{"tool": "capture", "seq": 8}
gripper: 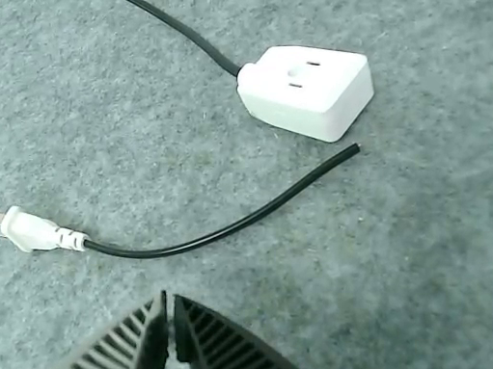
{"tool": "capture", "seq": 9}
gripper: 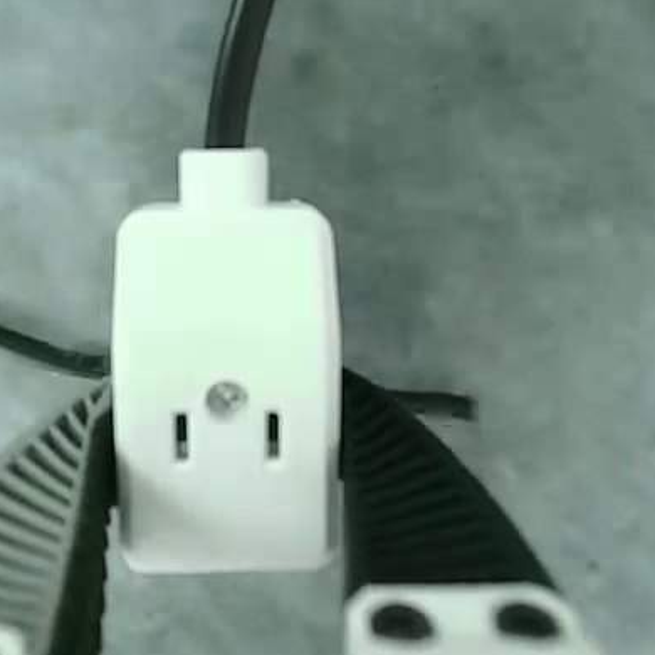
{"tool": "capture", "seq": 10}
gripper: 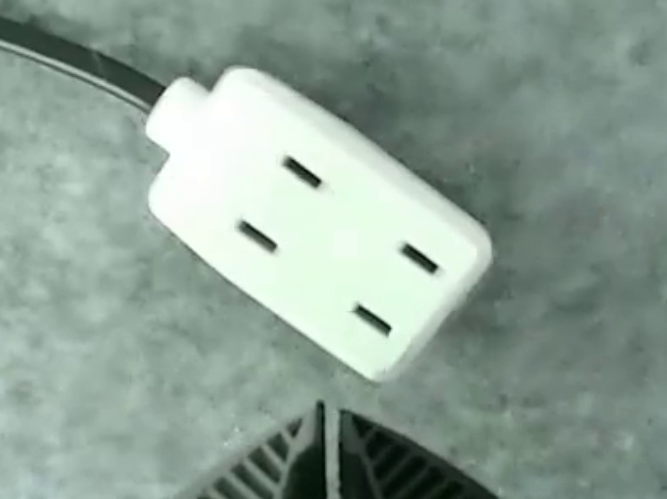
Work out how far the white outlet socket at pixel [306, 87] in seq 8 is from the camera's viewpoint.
16.6 centimeters from the camera.
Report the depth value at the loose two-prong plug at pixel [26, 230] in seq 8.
The loose two-prong plug at pixel [26, 230] in seq 8 sits about 20.6 centimeters away.
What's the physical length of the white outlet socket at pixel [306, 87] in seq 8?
Around 5.2 centimeters, longest side.
